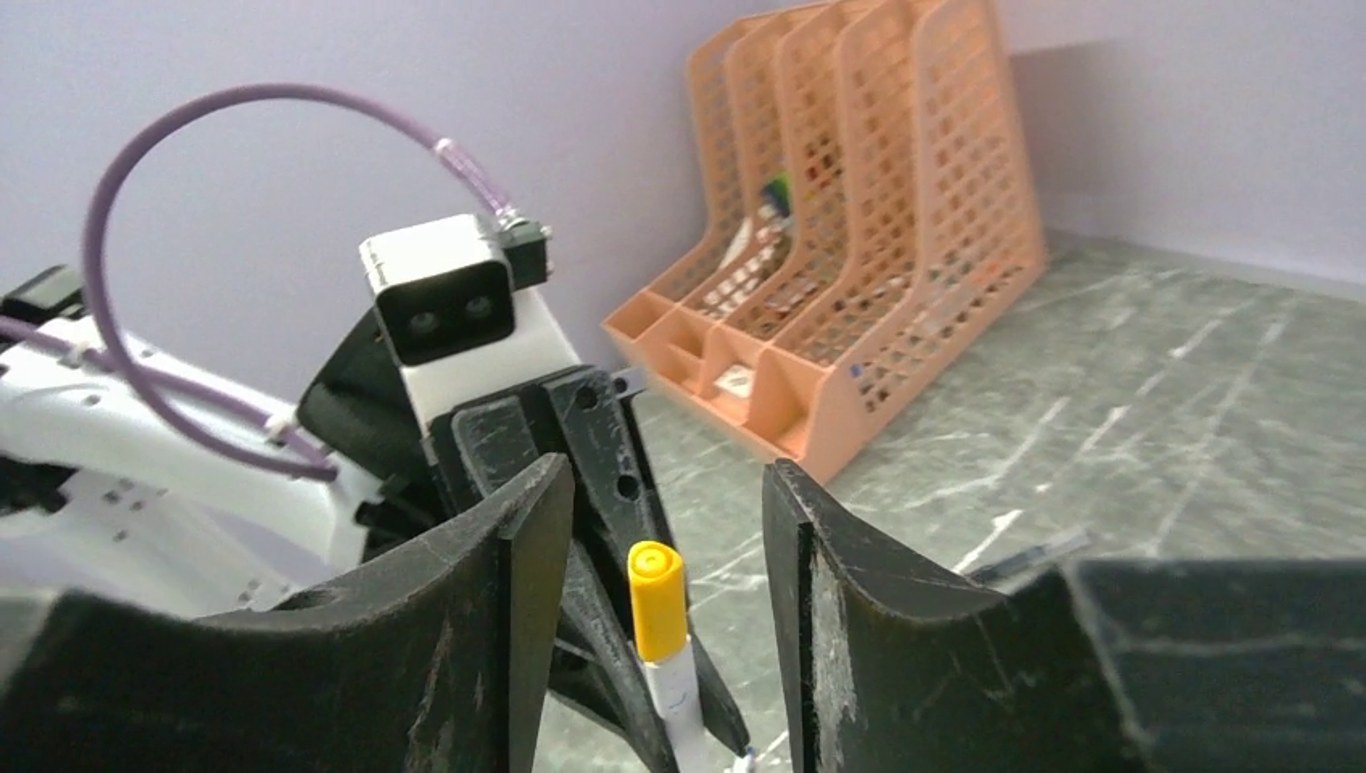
I need the width of the yellow cap at (651, 562). In centimetres, please.
=> 1.2 cm
